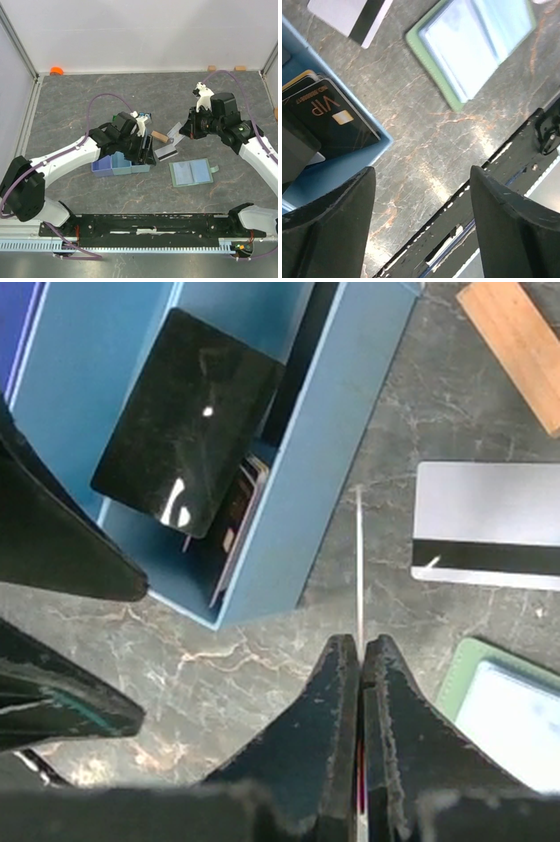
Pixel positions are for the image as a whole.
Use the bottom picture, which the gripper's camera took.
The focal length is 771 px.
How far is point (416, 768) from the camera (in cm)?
8.4
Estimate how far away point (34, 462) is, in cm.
25.4
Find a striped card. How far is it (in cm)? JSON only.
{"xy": [511, 526], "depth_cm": 33.5}
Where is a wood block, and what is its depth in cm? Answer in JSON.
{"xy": [529, 348], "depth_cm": 31.8}
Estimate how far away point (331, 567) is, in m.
0.372
